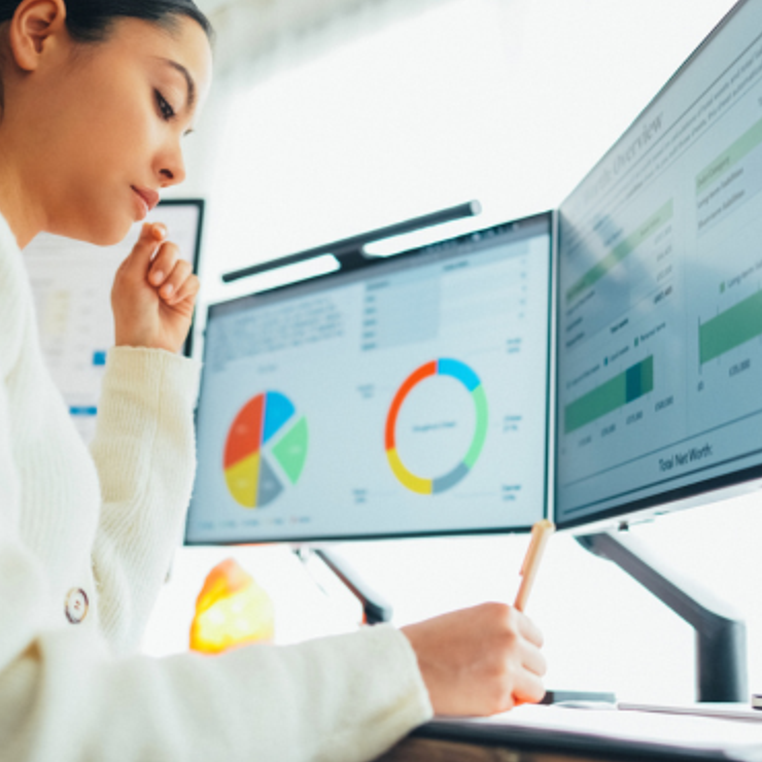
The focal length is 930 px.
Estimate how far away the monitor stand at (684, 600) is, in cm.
89.3
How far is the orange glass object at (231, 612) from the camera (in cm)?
128.5
